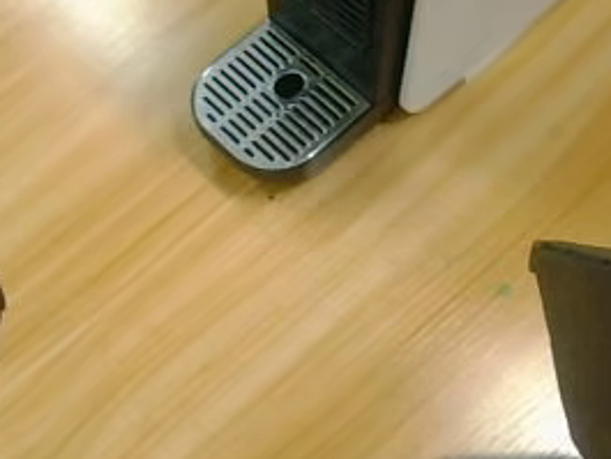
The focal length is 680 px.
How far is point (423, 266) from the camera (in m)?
0.362
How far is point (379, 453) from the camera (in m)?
0.333
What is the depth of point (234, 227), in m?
0.378
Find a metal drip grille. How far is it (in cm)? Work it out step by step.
Location: (273, 104)
Edge pixels: (225, 152), (317, 60)
Size in pixels = √((317 − 225)² + (152 − 60)²) = 130 px
Physical size ≈ 7.4 cm
Distance = focal length × physical size / size in pixels = 680 × 7.4 / 130 = 38.7 cm
